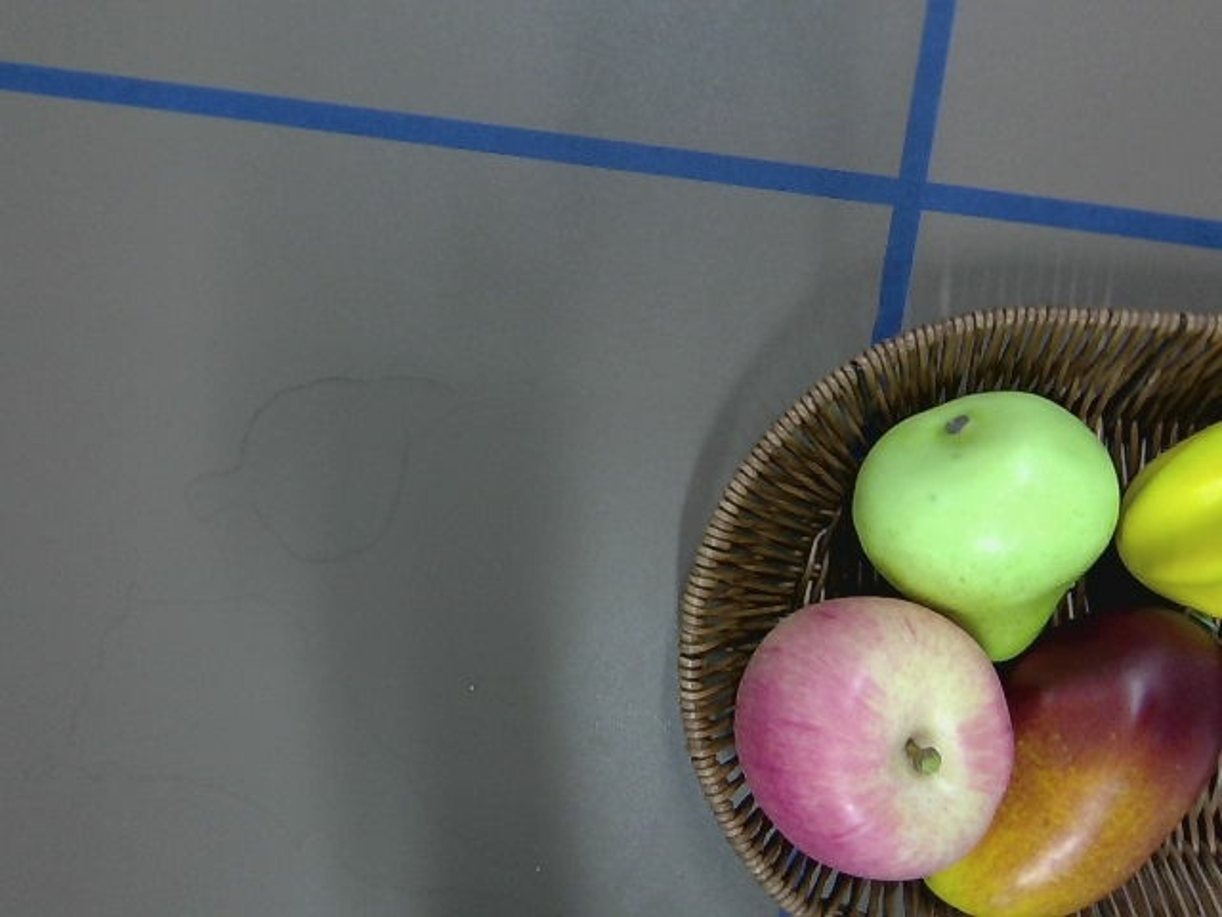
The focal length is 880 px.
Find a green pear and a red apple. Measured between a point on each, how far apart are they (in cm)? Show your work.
Green pear: at (986, 497), depth ≈ 25.5 cm
Red apple: at (871, 717), depth ≈ 25.4 cm
Offset in the image plane ≈ 7.2 cm
Depth offset = 25.5 − 25.4 = 0.1 cm
Distance = √(offset in the image plane² + depth offset²) = √(7.2² + 0.1²) = 7.2 cm
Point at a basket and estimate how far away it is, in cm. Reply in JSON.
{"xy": [1138, 373], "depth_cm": 29.7}
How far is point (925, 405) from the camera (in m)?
0.306
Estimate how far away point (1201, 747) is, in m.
0.263
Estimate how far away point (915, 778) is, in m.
0.250
